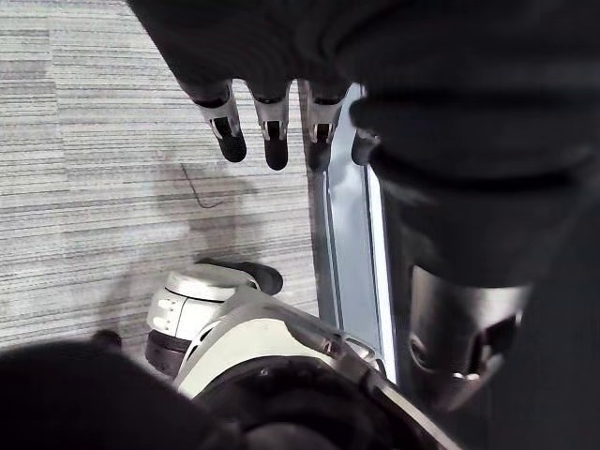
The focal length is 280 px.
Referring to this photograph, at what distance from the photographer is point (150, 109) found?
0.555m

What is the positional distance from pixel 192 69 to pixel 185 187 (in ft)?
1.753

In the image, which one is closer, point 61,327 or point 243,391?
point 243,391

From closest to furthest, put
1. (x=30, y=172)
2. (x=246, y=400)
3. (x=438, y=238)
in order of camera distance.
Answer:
(x=438, y=238), (x=246, y=400), (x=30, y=172)

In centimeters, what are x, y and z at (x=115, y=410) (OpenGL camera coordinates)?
(-3.3, -3.0, -4.8)

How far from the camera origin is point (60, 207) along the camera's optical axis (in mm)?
516

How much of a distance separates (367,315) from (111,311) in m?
0.486

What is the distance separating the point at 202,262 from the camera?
0.586 metres

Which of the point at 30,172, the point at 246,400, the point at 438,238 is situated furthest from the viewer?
the point at 30,172

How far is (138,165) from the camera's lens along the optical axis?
0.551m

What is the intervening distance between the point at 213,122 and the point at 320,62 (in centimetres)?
9.0

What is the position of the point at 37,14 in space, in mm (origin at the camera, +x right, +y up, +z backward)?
(-489, 392, -499)

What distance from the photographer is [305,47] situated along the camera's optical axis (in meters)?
0.068

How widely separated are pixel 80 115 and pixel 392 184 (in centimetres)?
66.3

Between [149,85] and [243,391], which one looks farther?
[149,85]

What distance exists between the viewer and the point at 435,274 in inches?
2.89

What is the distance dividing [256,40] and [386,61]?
0.034 meters

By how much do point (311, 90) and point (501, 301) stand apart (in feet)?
0.367

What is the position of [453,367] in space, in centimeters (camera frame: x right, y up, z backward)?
(4.3, -4.0, -8.6)

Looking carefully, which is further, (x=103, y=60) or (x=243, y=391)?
(x=103, y=60)

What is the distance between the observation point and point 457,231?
0.210ft

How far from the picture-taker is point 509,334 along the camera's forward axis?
0.079m

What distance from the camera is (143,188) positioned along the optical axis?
0.554 metres
